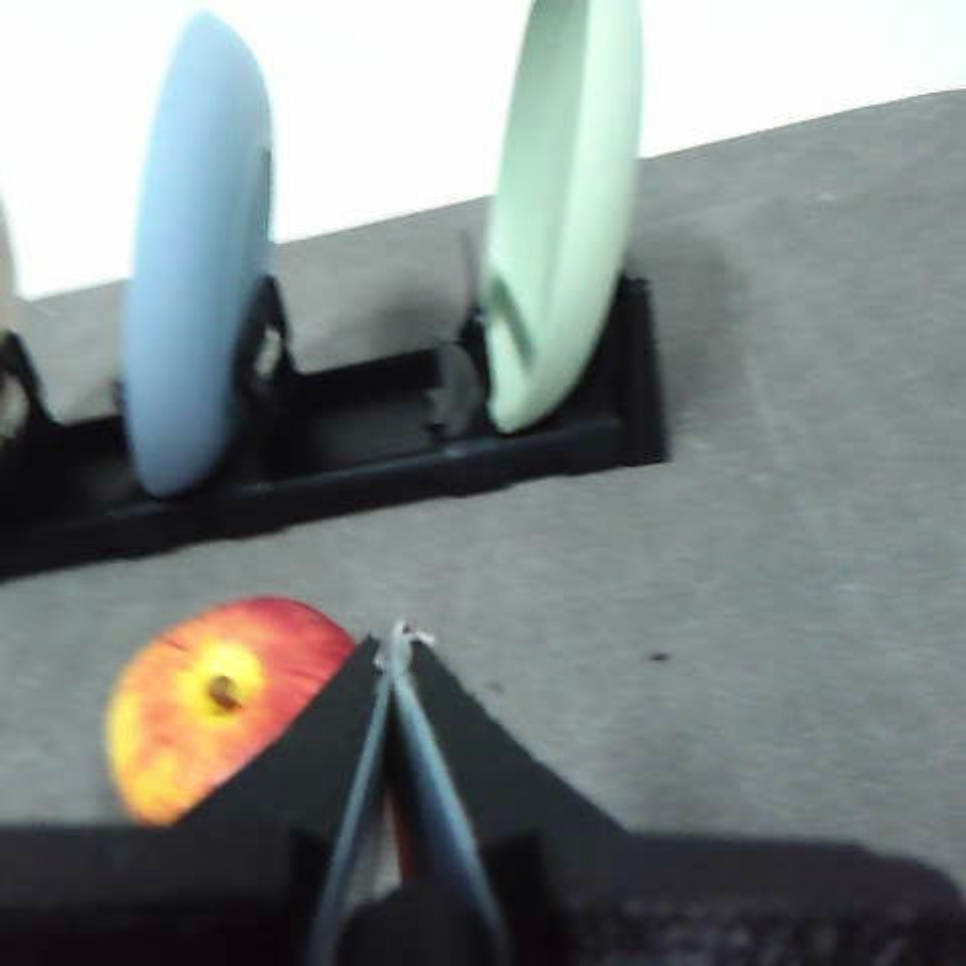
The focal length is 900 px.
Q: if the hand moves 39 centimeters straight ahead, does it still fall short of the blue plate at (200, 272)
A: no
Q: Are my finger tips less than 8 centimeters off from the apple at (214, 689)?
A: no
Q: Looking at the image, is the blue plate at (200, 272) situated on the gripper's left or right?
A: left
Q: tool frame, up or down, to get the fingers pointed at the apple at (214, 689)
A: down
